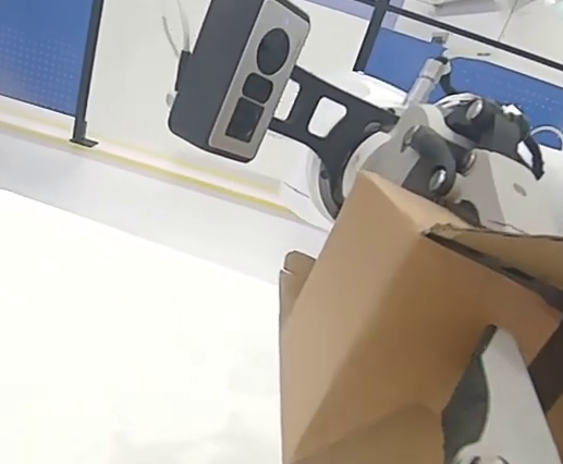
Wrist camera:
From this vantage point, how far off is pixel <247, 237> (metres)? Digits only.
2.59

From this vantage point, how far off is pixel <8, 154> (metres)? Digits only.
2.57

From this vantage point, how far off is pixel <431, 310> (metres)? Digits only.
0.13

From this vantage point, how far off is pixel <41, 118> (metres)? Digits only.
3.05

From this vantage point, how far off is pixel <548, 308> (metres)? Digits only.
0.13

From this vantage point, how far off is pixel <57, 36> (metres)? Digits only.
2.86

Next, the distance between pixel <8, 154> and pixel <41, 118>. Measure in metres. Digits only.
0.55

